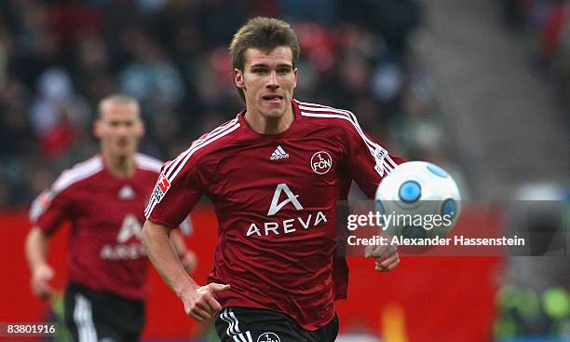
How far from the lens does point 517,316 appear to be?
23375 millimetres

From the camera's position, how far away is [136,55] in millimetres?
29266

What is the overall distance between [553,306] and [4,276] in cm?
647

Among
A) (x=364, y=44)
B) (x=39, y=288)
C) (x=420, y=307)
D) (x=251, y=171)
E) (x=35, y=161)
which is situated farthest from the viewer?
(x=364, y=44)

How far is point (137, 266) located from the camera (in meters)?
16.3

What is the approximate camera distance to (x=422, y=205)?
1109cm

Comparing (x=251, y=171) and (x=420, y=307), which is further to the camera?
(x=420, y=307)

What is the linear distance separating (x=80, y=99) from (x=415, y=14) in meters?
6.96

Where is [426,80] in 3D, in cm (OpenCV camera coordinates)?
(205, -131, 3284)

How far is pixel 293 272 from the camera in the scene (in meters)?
11.2

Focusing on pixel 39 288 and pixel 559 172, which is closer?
pixel 39 288

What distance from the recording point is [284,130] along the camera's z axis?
1142 cm

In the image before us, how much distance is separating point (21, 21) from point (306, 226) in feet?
63.0

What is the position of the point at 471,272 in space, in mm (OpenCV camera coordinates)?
(1863, 1013, 22531)

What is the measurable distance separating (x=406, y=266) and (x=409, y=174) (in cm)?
1135

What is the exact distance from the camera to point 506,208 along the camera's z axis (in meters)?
22.8

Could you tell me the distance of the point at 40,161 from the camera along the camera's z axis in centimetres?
2678

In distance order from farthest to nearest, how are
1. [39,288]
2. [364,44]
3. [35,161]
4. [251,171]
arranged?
[364,44] → [35,161] → [39,288] → [251,171]

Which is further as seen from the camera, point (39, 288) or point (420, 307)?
point (420, 307)

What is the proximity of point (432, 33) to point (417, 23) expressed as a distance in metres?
3.28

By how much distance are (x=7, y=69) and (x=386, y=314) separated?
7985 millimetres

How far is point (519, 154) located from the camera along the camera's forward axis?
33.6 metres

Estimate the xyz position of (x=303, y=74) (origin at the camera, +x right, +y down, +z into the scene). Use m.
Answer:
(0.24, -1.30, 30.25)
